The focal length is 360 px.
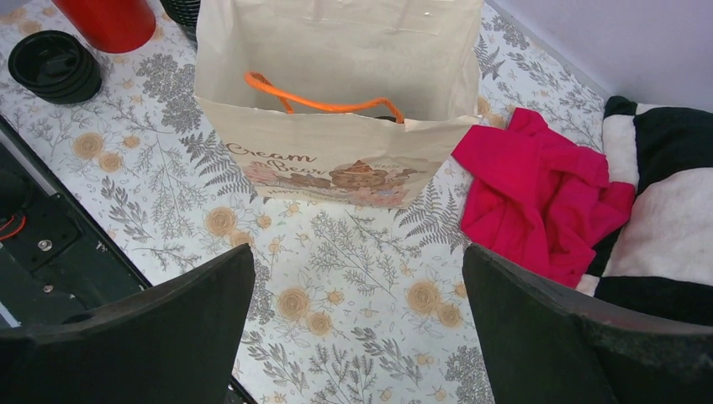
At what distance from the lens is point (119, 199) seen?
483 millimetres

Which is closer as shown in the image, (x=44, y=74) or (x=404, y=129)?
(x=404, y=129)

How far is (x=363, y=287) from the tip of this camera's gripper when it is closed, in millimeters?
346

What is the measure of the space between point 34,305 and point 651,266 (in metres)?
0.729

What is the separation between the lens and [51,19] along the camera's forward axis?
1.797 ft

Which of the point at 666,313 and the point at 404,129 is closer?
the point at 404,129

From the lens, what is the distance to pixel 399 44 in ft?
1.156

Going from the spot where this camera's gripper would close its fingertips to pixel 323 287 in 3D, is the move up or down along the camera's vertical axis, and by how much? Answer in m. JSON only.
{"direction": "down", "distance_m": 0.088}

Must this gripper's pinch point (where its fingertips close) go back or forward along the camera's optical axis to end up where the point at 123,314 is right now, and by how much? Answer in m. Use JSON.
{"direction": "back", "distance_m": 0.072}

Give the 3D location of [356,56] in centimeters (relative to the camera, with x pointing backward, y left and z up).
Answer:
(-37.2, 0.3, 15.3)

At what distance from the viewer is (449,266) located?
50.4 centimetres

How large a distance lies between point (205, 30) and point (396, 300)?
0.373m

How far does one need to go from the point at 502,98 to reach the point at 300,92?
13.62 inches

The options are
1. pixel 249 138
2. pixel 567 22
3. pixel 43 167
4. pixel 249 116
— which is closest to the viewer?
pixel 249 116

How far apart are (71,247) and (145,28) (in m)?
0.334

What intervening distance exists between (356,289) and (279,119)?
0.288 meters

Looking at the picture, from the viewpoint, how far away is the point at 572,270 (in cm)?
46.9

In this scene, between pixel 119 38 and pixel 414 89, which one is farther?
pixel 119 38

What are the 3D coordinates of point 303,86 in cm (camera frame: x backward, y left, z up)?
(-42.0, 6.6, 13.9)

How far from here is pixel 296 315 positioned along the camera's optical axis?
18.32 inches

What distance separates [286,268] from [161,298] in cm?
39.9

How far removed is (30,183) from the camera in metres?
0.467

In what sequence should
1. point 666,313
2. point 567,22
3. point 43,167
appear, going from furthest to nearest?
point 567,22 → point 43,167 → point 666,313

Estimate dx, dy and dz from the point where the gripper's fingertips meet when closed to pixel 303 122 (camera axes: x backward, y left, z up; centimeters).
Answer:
(-10.9, 4.0, 7.8)

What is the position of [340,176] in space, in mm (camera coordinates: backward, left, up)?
(-367, 19, 30)

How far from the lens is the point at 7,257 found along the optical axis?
443mm

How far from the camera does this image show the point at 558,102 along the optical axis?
602 millimetres
